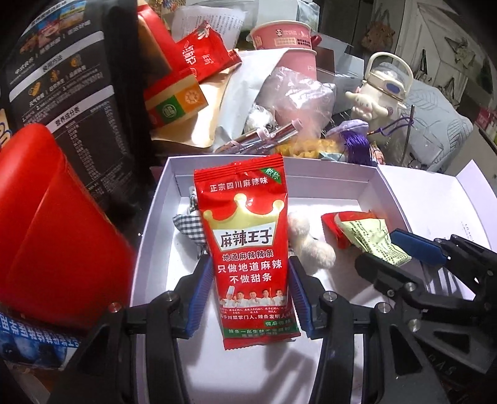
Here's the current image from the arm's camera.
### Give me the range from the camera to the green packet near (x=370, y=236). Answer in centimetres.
The camera is 12 cm from the green packet near (x=370, y=236).

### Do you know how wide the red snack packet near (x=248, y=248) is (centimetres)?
It measures about 5 cm.

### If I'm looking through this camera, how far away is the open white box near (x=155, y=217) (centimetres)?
13 cm from the camera.

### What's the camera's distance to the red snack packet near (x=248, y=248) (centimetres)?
Depth: 11 cm.

